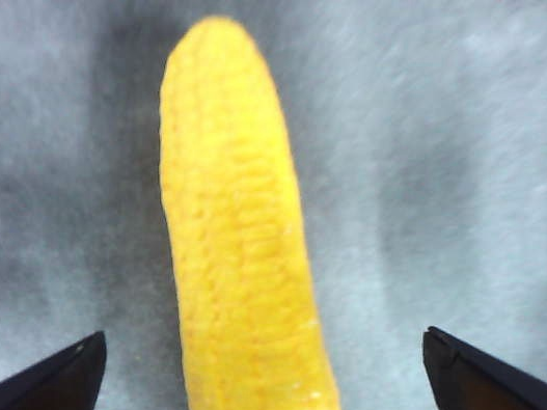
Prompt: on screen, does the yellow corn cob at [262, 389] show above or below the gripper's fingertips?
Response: In the image, the yellow corn cob at [262, 389] is below the gripper's fingertips.

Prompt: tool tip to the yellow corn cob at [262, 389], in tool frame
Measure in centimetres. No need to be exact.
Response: The yellow corn cob is 0 centimeters to the left, 1 centimeter down and 1 centimeter back.

